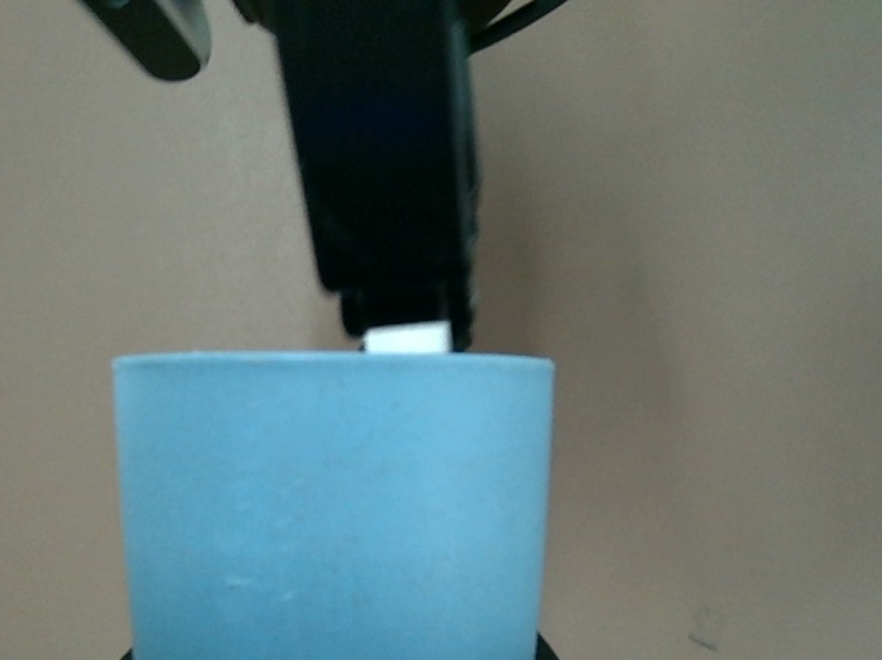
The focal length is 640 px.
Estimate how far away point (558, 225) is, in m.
0.442
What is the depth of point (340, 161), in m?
0.137
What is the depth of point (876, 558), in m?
0.425
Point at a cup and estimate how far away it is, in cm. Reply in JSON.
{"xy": [335, 511], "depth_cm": 8.7}
